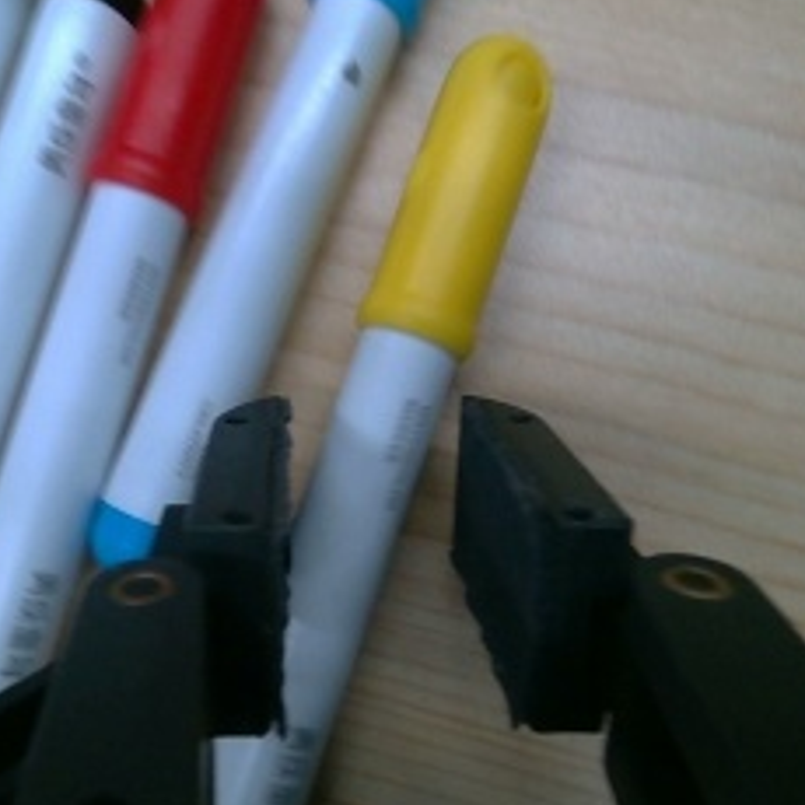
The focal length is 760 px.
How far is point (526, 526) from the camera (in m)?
0.070
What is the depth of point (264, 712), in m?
0.072
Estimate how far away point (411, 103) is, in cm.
12.1
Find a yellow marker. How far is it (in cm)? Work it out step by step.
Position in the image: (481, 145)
Edge pixels: (334, 419), (424, 450)
Size in pixels = √((424 − 334)² + (450 − 419)²) = 95 px
True size ≈ 1.3 cm
Distance = focal length × true size / size in pixels = 760 × 1.3 / 95 = 10.4 cm
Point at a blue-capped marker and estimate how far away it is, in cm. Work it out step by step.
Position in the image: (211, 365)
Edge pixels: (203, 249), (297, 288)
Size in pixels = √((297 − 203)² + (288 − 249)²) = 102 px
True size ≈ 1.5 cm
Distance = focal length × true size / size in pixels = 760 × 1.5 / 102 = 11.2 cm
